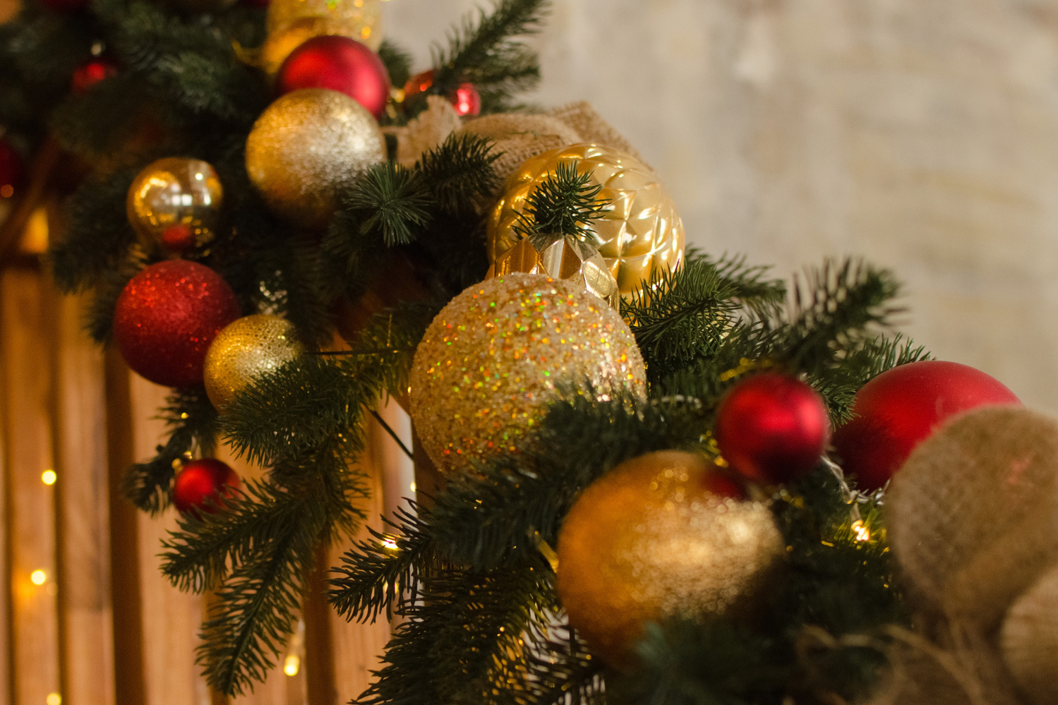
What is the distance between the camera and the gold glitter bauble at pixel (515, 364)? A rough figure will do. Answer in a sentence.
=> Looking through the camera, the gold glitter bauble at pixel (515, 364) is about 0.60 meters away.
What is the distance between the camera and the spot at (940, 595)? A rough figure will do. Answer in a sentence.
=> Looking through the camera, the spot at (940, 595) is about 0.51 meters away.
What is the distance between the camera and the spot at (302, 487)? A rough figure will do. Answer in a sentence.
=> Looking through the camera, the spot at (302, 487) is about 0.74 meters away.
What is the distance between the camera and the spot at (279, 617)? A rough figure will do. Answer in a sentence.
=> Looking through the camera, the spot at (279, 617) is about 0.73 meters away.
What is the distance between the camera and the spot at (987, 468)? A rough figure will do. Answer in a sentence.
=> Looking through the camera, the spot at (987, 468) is about 0.51 meters away.
How far is it from the gold glitter bauble at pixel (515, 364) over to the spot at (279, 617)? A rough figure will do. Answer in a sentence.
=> The Euclidean distance from the gold glitter bauble at pixel (515, 364) to the spot at (279, 617) measures 0.19 meters.
